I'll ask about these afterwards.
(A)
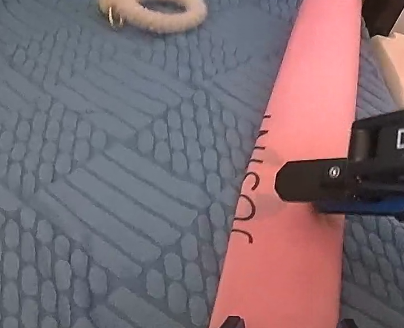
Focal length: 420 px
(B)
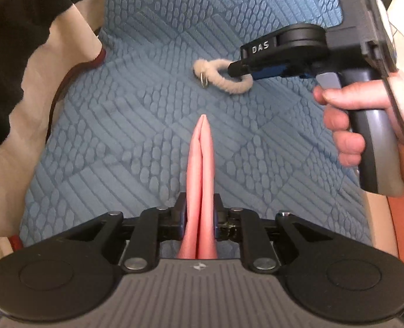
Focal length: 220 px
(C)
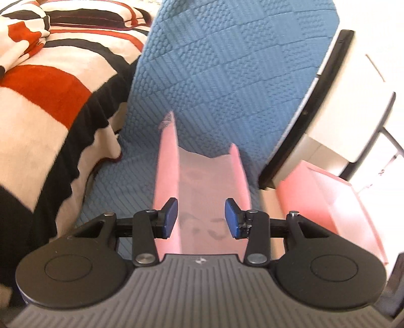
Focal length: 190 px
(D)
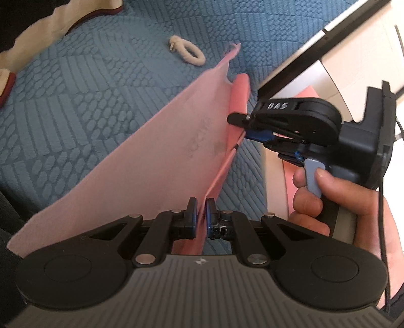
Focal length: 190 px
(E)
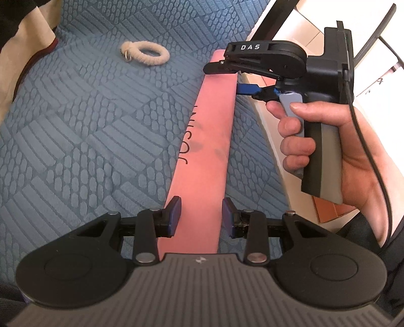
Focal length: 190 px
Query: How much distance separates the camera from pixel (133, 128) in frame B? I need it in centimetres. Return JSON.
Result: {"value_cm": 20}
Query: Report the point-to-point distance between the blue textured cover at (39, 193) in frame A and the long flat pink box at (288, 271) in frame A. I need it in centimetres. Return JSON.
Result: {"value_cm": 13}
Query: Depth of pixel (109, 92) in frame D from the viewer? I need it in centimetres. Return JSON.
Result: {"value_cm": 18}
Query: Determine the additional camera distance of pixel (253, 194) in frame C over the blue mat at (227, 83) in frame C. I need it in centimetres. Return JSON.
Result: {"value_cm": 9}
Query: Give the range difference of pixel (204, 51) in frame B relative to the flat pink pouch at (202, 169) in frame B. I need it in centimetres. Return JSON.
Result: {"value_cm": 14}
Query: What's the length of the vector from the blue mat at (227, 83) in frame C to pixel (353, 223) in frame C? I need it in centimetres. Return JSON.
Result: {"value_cm": 63}
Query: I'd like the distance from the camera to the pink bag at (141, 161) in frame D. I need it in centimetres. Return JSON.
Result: {"value_cm": 17}
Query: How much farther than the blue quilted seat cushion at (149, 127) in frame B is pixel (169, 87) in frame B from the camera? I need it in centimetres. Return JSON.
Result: {"value_cm": 3}
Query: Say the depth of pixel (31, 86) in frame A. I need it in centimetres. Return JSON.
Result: {"value_cm": 24}
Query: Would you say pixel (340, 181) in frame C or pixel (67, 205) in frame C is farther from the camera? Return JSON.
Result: {"value": "pixel (340, 181) in frame C"}
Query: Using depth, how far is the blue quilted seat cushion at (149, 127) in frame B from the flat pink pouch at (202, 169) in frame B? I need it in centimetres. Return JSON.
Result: {"value_cm": 9}
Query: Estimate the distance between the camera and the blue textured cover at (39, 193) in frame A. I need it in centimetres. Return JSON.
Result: {"value_cm": 20}
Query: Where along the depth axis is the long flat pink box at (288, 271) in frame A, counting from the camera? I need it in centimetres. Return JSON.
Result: {"value_cm": 16}
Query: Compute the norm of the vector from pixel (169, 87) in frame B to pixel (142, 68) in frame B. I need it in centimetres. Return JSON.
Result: {"value_cm": 5}
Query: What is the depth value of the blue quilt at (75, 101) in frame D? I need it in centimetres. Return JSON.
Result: {"value_cm": 16}
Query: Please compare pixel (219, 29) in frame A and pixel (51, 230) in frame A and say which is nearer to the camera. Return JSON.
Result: {"value": "pixel (51, 230) in frame A"}
